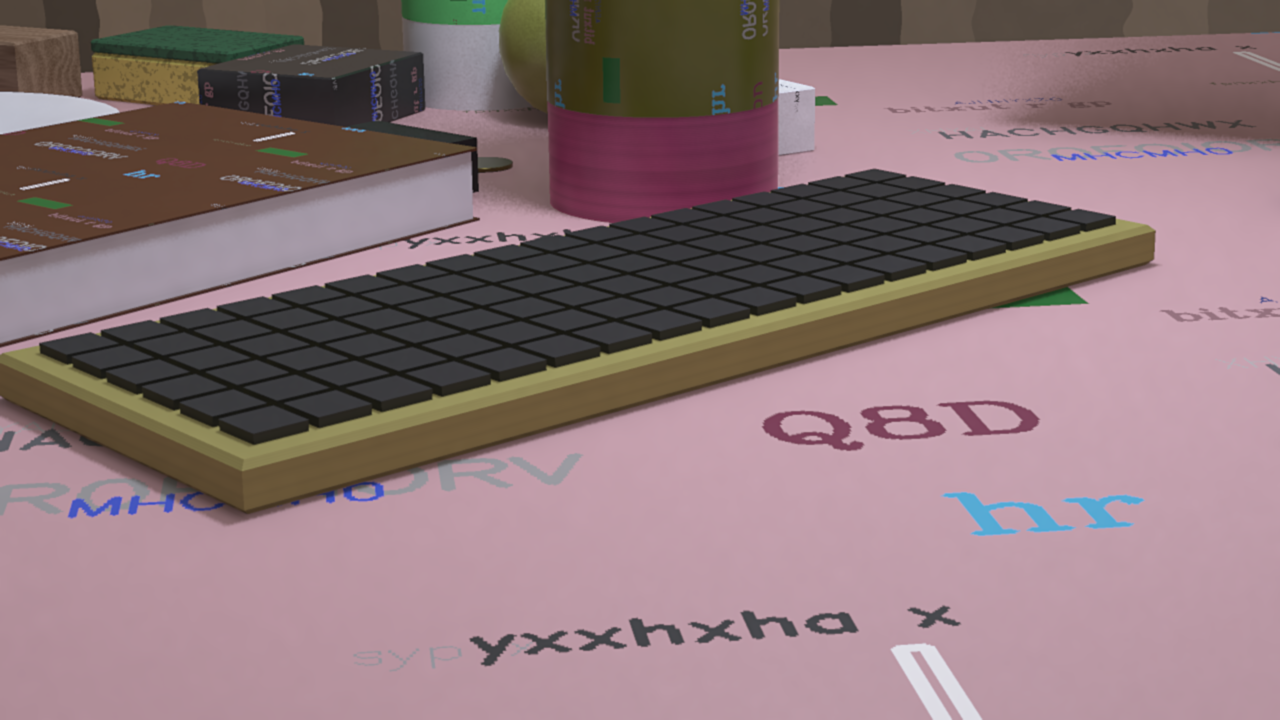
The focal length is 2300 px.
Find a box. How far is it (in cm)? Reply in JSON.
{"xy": [319, 84], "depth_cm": 100.3}
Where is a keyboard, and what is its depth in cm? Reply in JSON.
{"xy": [549, 330], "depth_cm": 64.5}
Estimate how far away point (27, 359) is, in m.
0.635
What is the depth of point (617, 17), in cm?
82.4
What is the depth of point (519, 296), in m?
0.682
